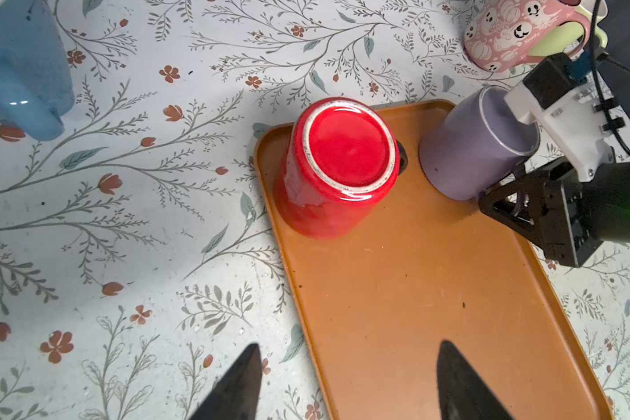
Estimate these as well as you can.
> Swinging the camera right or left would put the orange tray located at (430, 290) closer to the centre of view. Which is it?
right
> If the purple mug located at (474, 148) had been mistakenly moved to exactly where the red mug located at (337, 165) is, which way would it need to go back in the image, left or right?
right
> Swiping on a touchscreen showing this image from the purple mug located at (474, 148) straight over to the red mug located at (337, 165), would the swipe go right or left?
left
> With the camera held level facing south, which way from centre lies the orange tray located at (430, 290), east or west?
west
